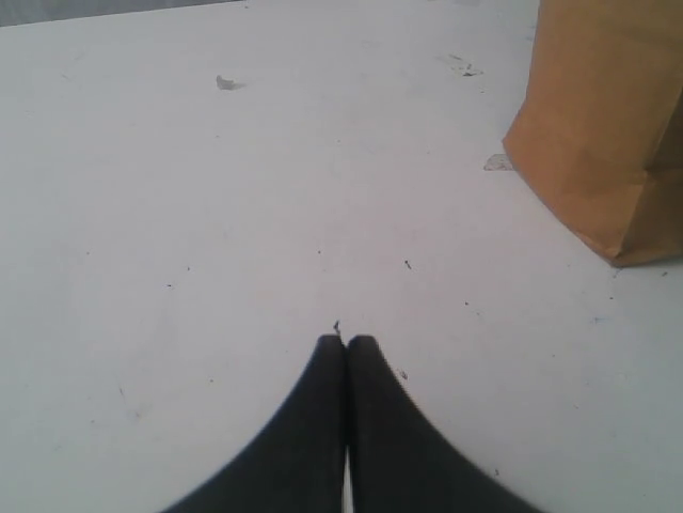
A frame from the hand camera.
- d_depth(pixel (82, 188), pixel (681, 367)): 12.3 cm.
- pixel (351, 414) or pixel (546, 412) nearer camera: Pixel (351, 414).
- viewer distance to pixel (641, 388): 26.0 cm.
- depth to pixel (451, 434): 24.5 cm.
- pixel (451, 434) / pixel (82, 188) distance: 30.9 cm.
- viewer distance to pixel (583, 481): 22.8 cm.
